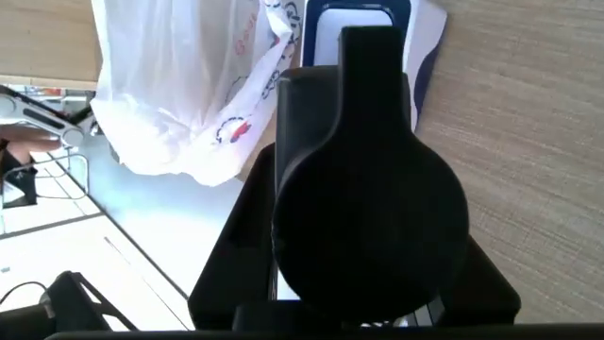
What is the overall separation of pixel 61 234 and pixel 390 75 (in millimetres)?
3033

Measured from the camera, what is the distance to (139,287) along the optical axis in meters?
2.25

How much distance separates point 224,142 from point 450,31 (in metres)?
0.23

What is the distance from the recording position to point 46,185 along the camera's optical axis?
2.76 meters

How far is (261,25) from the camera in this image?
0.33 metres

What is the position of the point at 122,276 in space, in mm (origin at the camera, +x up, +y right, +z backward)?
(-797, -1337, -2277)

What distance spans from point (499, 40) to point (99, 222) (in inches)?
119.60

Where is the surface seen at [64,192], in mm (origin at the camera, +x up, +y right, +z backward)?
(-207, -2148, -2764)

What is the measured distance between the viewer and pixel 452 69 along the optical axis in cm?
24.2

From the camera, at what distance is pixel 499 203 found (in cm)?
23.4

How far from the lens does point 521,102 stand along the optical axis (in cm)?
21.7

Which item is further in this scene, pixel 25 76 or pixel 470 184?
pixel 25 76

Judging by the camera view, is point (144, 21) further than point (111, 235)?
No

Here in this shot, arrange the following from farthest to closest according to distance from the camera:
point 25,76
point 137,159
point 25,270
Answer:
1. point 25,270
2. point 25,76
3. point 137,159

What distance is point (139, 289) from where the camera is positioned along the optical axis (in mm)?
2236

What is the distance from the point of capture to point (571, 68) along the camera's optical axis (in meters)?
0.20

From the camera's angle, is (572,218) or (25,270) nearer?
(572,218)

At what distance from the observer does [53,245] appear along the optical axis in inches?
90.07

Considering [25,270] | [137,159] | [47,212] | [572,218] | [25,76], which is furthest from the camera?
[47,212]

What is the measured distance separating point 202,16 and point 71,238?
270.4 centimetres

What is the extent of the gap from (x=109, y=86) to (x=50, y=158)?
11.185ft

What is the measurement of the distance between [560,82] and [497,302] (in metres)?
0.20

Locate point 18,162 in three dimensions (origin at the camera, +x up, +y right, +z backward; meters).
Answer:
(0.049, -2.163, -2.328)
